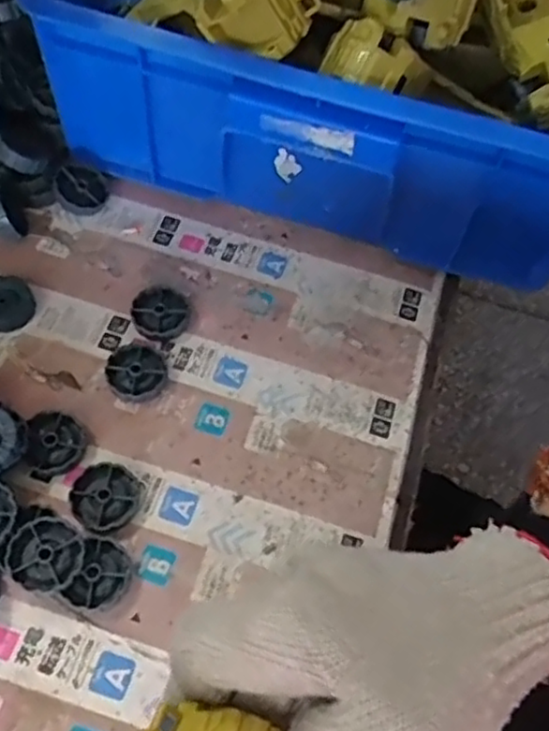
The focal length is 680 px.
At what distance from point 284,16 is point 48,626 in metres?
0.367

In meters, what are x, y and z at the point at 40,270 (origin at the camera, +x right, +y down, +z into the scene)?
(-0.165, -0.068, 0.482)

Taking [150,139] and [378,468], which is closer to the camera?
[378,468]

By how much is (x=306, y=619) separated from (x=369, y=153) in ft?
0.919

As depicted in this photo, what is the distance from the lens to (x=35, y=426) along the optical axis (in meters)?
0.419

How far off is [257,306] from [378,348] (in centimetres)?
9.0

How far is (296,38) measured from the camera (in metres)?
0.398

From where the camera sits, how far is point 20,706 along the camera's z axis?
14.10 inches

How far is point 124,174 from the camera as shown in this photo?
0.513 metres

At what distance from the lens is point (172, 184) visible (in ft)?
1.684

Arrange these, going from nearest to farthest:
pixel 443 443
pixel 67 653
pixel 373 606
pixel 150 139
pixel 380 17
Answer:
pixel 373 606 → pixel 67 653 → pixel 380 17 → pixel 150 139 → pixel 443 443

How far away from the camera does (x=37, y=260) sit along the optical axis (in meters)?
0.485

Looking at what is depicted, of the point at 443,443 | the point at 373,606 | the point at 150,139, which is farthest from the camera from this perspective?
the point at 443,443

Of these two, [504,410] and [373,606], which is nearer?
[373,606]

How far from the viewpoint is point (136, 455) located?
42.6 centimetres

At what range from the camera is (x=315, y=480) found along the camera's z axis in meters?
0.427

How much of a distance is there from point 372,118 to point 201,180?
0.516 ft

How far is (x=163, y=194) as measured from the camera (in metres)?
0.518

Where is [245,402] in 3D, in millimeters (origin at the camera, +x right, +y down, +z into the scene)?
(-19, 24, 449)

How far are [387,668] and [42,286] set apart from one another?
0.354 metres

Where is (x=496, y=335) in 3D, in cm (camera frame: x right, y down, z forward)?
(41.0, -5.6, 125.2)

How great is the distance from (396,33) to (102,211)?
0.798 ft

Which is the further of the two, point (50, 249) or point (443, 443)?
point (443, 443)
